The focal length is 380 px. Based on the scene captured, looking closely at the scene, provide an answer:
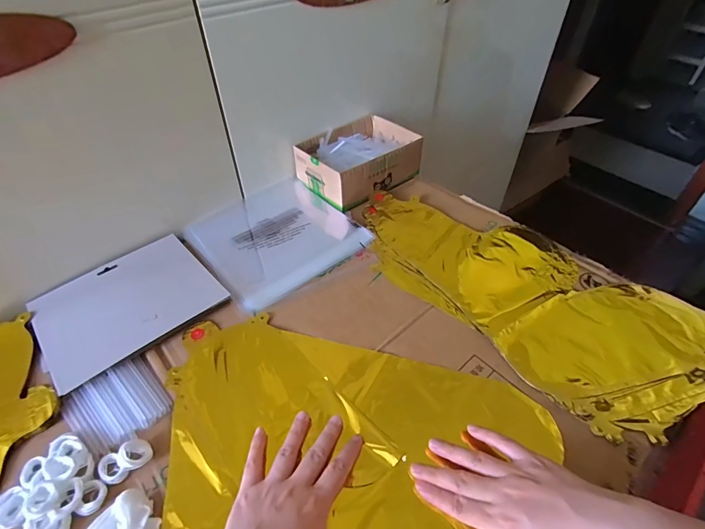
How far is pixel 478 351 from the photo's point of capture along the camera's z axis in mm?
431

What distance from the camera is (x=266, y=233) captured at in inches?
22.76

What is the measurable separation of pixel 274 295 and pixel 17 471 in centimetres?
29.2

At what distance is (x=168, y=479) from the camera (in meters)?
0.338

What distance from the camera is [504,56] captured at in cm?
120.6

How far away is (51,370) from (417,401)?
0.390 m

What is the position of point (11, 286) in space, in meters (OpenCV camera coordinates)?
(-0.451, 0.029, 0.500)

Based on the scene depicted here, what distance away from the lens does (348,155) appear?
2.100 ft

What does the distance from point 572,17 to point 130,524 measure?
2.873 metres

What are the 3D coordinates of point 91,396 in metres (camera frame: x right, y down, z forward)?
(-0.269, 0.136, 0.389)

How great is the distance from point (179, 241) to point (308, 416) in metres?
0.327

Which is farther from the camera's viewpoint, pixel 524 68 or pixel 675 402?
pixel 524 68

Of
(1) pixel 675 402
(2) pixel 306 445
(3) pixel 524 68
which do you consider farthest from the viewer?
(3) pixel 524 68

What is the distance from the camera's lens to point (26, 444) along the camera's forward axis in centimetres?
35.5

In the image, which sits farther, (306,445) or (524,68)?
(524,68)

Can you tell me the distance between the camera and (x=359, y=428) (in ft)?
1.206

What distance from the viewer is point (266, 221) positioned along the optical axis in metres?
0.604

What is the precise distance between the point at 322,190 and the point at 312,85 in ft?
0.836

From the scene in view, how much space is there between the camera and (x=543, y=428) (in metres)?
0.374

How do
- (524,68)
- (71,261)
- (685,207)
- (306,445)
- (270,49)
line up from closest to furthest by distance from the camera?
(306,445) → (71,261) → (270,49) → (524,68) → (685,207)

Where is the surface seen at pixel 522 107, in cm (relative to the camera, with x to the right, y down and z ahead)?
(54.1, -49.9, 123.8)

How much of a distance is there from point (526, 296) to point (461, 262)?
0.295ft
